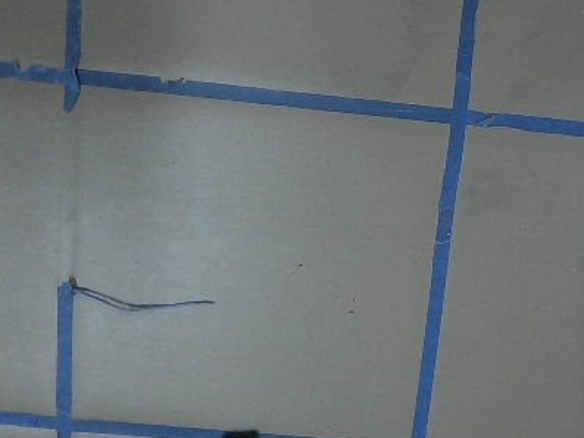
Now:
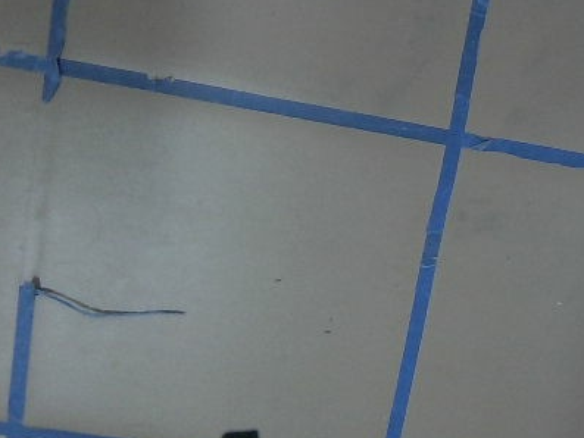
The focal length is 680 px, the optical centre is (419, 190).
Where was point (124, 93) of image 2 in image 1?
[140, 97]
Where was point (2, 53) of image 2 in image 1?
[23, 68]
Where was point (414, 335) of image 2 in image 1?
[434, 310]
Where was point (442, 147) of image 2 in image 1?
[447, 126]
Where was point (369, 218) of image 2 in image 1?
[382, 199]
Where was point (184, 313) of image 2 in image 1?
[213, 303]
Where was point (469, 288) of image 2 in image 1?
[484, 261]
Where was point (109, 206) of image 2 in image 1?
[135, 206]
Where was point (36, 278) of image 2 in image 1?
[72, 278]
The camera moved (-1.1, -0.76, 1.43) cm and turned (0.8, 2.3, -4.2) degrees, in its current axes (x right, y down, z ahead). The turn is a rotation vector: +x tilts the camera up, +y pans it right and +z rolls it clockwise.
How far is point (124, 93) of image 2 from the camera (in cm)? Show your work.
In image 1: (140, 97)
Lens distortion: small
Corrected for the turn = (140, 97) rotated by (-0.8, -2.3, 4.2) degrees = (116, 84)
Disparity in y = 84 - 93 = -9 px, too small to triangulate
Estimated depth: about 41.1 cm
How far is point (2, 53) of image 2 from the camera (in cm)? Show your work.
In image 1: (23, 68)
Lens distortion: small
Corrected for the turn = (23, 68) rotated by (-0.8, -2.3, 4.2) degrees = (-3, 45)
Disparity in y = 45 - 53 = -8 px, too small to triangulate
Estimated depth: about 40.2 cm
